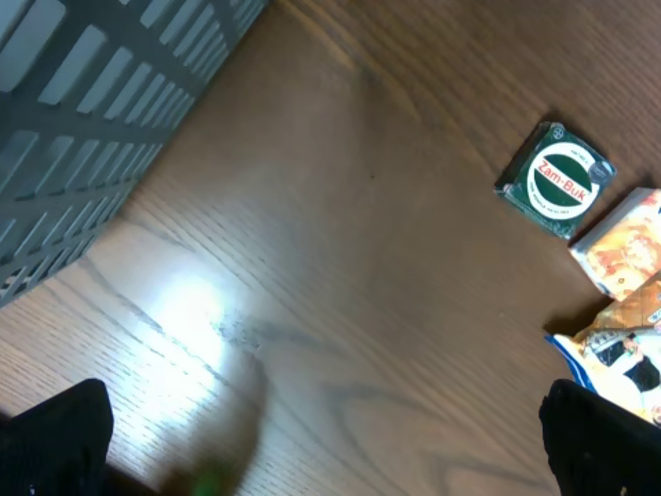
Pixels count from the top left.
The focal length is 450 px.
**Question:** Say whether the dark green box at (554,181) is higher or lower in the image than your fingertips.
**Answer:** higher

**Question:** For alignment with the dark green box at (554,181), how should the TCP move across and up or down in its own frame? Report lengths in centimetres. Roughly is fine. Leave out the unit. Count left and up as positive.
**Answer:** (-17, -3)

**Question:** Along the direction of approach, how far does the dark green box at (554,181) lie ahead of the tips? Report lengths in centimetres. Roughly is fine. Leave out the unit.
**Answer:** 25

